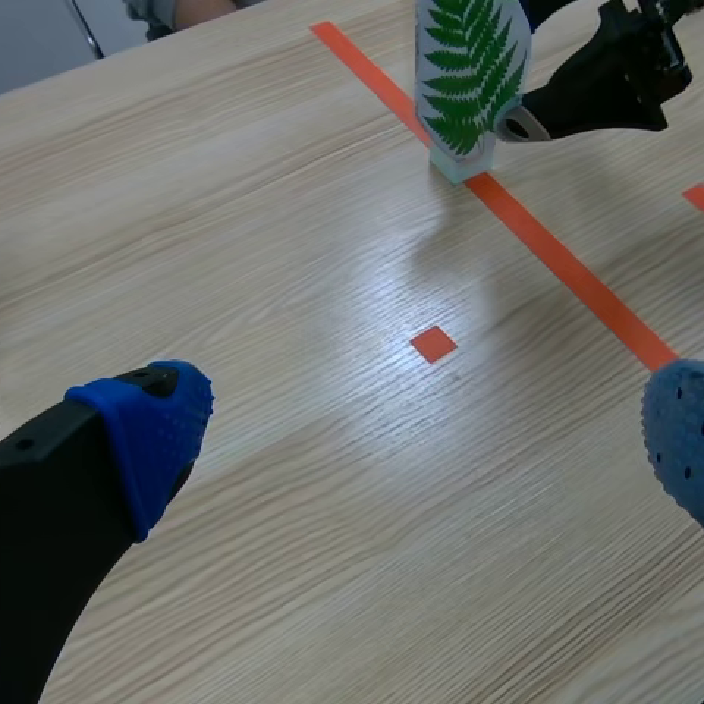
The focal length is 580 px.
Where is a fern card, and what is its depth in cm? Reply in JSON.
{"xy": [473, 43], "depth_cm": 30.6}
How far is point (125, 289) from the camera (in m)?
0.364
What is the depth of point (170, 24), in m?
0.572
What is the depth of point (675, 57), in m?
0.280
